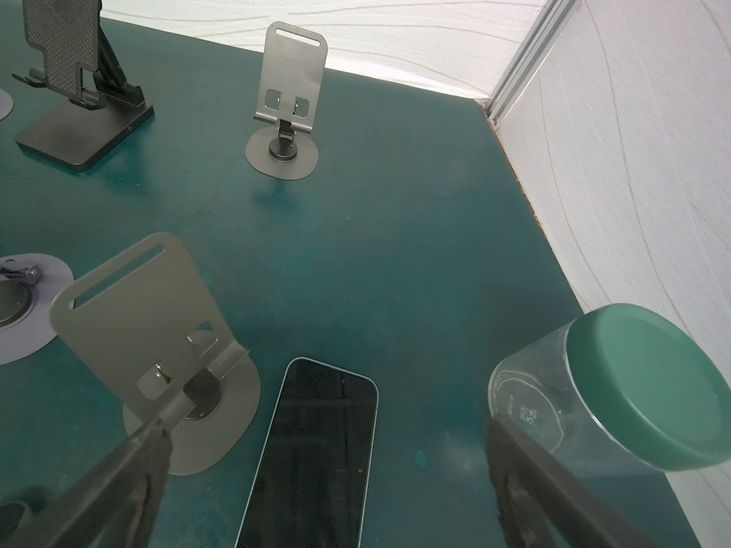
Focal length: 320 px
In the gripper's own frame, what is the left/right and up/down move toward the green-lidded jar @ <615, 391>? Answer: right: 152 millimetres and down: 49 millimetres
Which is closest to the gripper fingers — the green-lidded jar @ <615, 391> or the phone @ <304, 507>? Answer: the phone
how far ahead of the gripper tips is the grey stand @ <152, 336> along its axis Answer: about 60 millimetres
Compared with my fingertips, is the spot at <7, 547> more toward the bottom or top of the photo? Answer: bottom
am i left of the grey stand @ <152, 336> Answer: no
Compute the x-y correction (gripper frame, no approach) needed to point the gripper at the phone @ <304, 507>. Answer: left: 12 millimetres and down: 134 millimetres
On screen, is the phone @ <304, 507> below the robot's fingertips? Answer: yes
